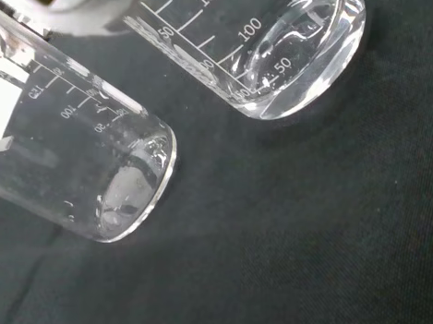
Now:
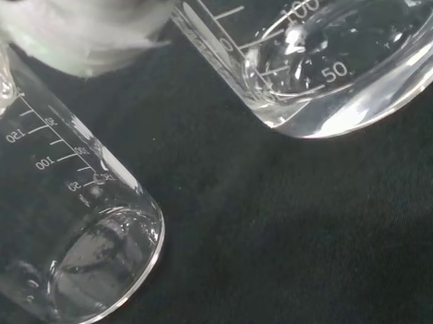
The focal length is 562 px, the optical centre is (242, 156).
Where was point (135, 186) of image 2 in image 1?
[140, 110]
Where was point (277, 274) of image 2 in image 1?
[260, 151]
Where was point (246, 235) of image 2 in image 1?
[236, 130]
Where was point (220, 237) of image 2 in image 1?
[218, 138]
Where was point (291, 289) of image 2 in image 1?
[270, 159]
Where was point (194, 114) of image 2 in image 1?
hidden
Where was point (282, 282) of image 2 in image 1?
[264, 156]
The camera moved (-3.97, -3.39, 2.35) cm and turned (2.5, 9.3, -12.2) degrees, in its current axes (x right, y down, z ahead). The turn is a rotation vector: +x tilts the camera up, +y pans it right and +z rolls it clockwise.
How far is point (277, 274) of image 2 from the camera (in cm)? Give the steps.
Match in image 1: (260, 151)
Lens distortion: small
With the camera's turn undone = (260, 151) rotated by (-2.5, -9.3, 12.2) degrees = (167, 170)
Parallax in x = 167 - 277 = -110 px
Pixels from centre = 167 - 242 = -75 px
Depth = (focal length · move right - pixels from centre · move ahead) / parallax = (562 · (-3.97) - (-75) · 2.35) / (-110) = (-2231.14 - (-176.25)) / (-110) = -2054.89 / (-110) = 18.7 cm
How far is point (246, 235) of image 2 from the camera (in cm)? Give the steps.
Match in image 1: (236, 130)
Lens distortion: small
With the camera's turn undone = (236, 130) rotated by (-2.5, -9.3, 12.2) degrees = (148, 144)
Parallax in x = 148 - 246 = -98 px
Pixels from centre = 148 - 242 = -94 px
Depth = (focal length · move right - pixels from centre · move ahead) / parallax = (562 · (-3.97) - (-94) · 2.35) / (-98) = (-2231.14 - (-220.9)) / (-98) = -2010.24 / (-98) = 20.5 cm
